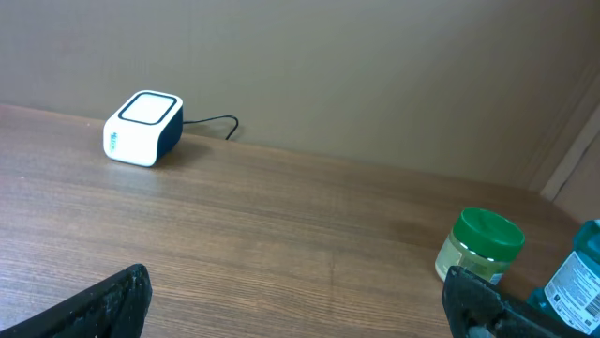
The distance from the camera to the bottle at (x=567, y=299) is 0.291 m.
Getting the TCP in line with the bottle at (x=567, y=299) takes 0.260 m to the right and 0.165 m down.
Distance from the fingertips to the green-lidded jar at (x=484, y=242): 0.299 m.
